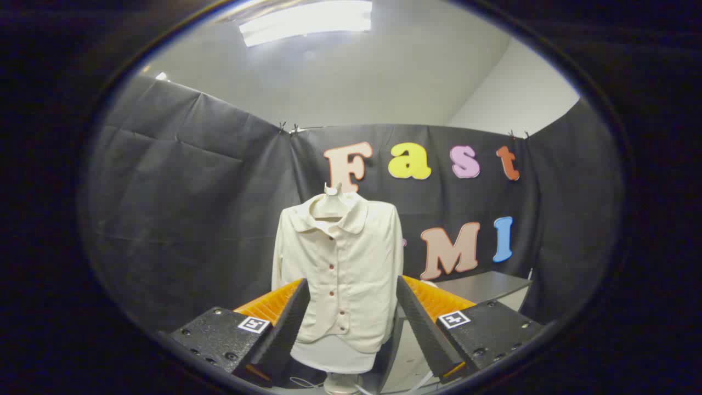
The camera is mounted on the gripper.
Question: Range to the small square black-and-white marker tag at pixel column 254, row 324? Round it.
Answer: 6 cm.

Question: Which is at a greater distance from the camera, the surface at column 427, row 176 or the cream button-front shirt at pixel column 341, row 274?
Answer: The surface at column 427, row 176.

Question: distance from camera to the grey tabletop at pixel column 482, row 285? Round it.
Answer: 50 cm.

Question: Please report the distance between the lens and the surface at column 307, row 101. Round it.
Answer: 195 cm.

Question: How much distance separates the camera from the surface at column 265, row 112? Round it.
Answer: 197 cm.

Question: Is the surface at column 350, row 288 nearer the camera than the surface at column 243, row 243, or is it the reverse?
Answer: The surface at column 350, row 288.

